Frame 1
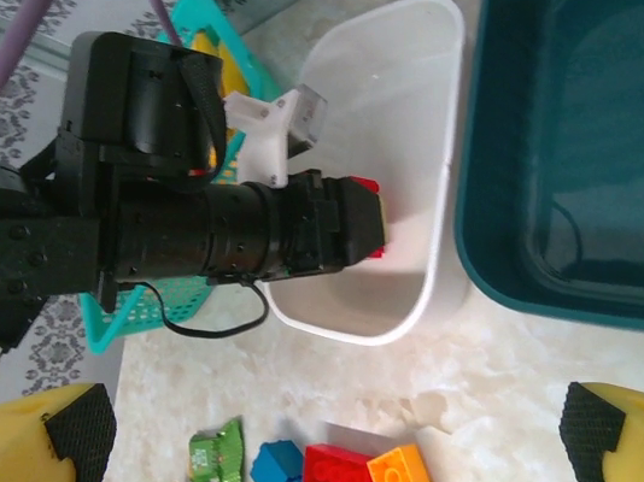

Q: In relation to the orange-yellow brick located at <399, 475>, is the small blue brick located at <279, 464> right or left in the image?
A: Left.
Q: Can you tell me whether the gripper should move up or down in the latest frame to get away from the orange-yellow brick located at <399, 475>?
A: Up.
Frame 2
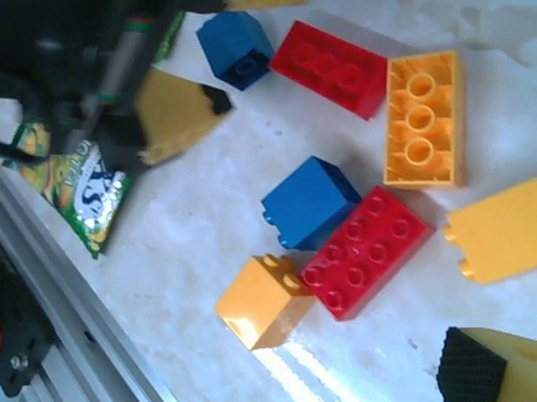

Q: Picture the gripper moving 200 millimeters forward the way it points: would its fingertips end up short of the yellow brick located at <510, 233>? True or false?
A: False.
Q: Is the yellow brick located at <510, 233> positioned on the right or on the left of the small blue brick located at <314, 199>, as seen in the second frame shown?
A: Right.
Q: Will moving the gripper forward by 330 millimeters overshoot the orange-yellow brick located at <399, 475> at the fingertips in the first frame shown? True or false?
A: True.
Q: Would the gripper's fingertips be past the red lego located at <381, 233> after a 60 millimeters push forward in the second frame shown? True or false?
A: False.
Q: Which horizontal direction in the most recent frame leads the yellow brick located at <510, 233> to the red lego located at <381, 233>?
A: Left.
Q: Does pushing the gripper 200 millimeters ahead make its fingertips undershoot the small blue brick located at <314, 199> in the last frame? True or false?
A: False.
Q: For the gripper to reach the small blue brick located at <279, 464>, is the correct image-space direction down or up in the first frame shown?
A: Down.
